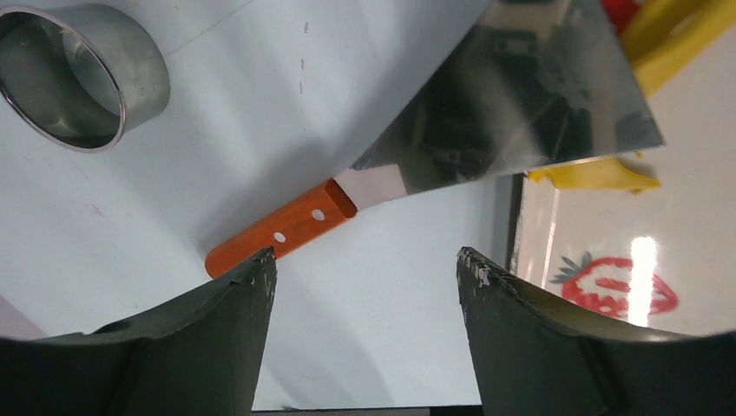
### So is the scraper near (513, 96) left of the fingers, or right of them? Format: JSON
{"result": "right"}

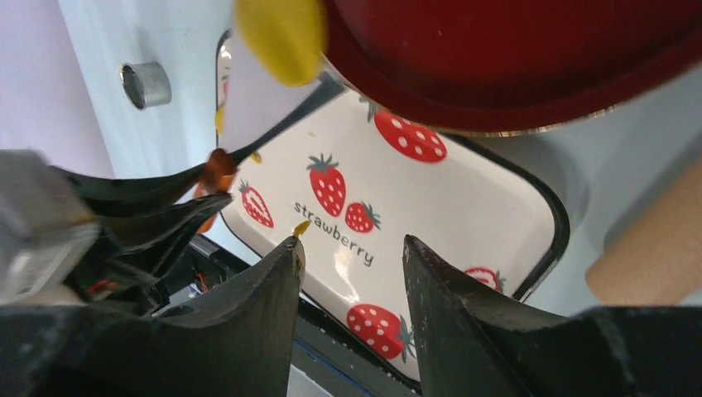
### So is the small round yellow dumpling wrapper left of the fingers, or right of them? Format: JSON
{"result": "left"}

